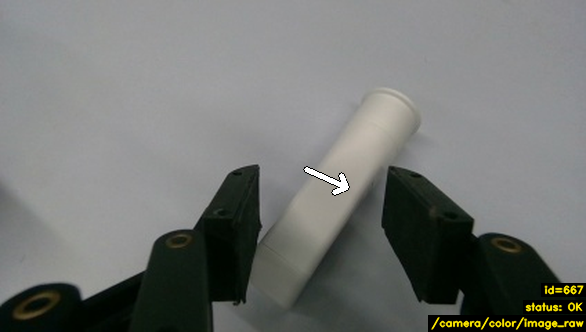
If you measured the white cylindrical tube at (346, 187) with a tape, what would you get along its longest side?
8.8 centimetres.
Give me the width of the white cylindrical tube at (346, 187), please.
1.9 centimetres.
